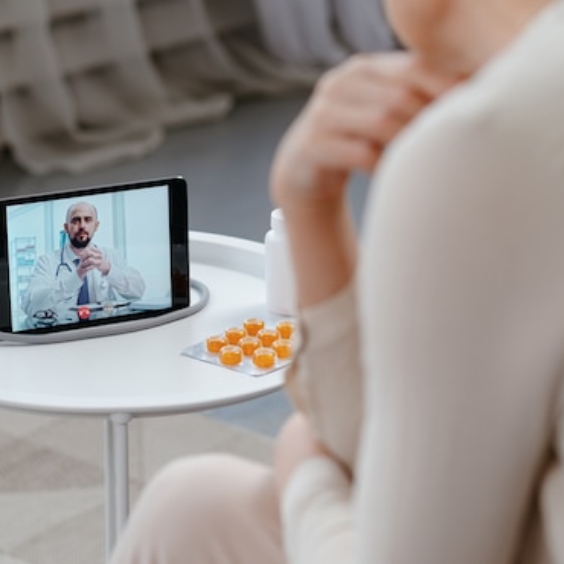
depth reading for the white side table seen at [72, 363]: 2.11 meters
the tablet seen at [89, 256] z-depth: 2.17 meters
